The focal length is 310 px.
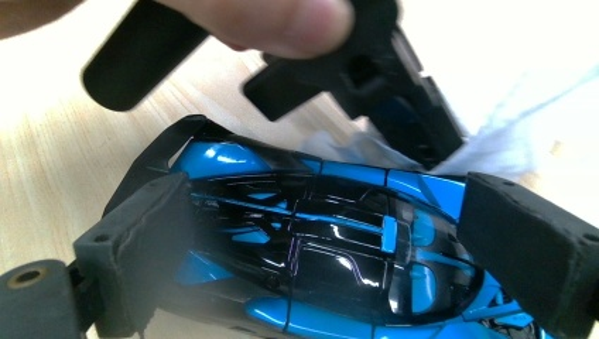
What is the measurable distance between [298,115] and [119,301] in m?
0.126

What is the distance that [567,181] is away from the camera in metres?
0.139

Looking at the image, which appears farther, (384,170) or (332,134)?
(332,134)

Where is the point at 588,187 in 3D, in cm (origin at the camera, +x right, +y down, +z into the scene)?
(13.0, 0.8, 13.7)

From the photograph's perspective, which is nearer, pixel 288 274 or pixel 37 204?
pixel 288 274

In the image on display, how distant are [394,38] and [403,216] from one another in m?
0.055

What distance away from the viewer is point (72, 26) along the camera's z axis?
21.9 cm

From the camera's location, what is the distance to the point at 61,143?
0.158 m

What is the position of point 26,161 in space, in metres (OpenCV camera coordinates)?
(-0.135, -0.004, 0.151)

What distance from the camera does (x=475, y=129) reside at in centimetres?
15.7

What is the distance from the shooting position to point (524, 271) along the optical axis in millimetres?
64

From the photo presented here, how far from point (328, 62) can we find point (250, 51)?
0.135 m

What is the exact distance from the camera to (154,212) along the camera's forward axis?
0.067 m

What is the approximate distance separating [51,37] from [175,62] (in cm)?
16.3

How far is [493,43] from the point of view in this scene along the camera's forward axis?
0.648ft

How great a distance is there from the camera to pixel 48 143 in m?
0.158

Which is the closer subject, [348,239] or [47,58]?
[348,239]
